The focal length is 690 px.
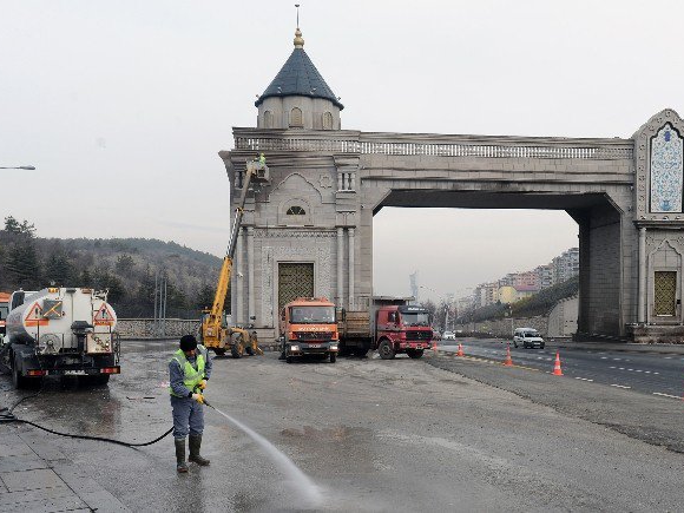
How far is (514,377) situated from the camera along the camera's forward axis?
2273 cm

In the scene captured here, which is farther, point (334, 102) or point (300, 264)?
point (334, 102)

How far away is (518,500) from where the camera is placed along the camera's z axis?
7.91 metres

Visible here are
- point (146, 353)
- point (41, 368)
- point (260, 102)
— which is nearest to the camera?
point (41, 368)

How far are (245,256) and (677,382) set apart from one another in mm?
25981

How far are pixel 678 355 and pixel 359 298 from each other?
59.2 feet

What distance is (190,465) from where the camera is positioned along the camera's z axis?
32.7ft

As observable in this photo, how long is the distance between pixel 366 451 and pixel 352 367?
16583 mm

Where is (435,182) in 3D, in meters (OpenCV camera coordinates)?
(5.86, -4.64, 42.80)

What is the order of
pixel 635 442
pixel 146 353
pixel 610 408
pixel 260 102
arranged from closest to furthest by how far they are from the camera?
pixel 635 442 → pixel 610 408 → pixel 146 353 → pixel 260 102

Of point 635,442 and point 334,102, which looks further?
point 334,102

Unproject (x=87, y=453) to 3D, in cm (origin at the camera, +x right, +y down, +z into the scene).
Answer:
(-400, 310, 1093)

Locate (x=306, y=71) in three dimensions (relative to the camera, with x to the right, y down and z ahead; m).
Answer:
(-2.69, -13.90, 51.71)

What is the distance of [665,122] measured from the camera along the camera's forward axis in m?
43.8

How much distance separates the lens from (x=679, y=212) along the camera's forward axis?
1722 inches

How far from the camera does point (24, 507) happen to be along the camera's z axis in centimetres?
773

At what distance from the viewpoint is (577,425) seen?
43.7 ft

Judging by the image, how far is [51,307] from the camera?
19372 mm

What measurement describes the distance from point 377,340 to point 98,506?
83.4ft

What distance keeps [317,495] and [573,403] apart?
10106mm

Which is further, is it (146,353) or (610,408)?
(146,353)

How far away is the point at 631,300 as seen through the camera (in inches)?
1737

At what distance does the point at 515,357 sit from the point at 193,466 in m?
29.1
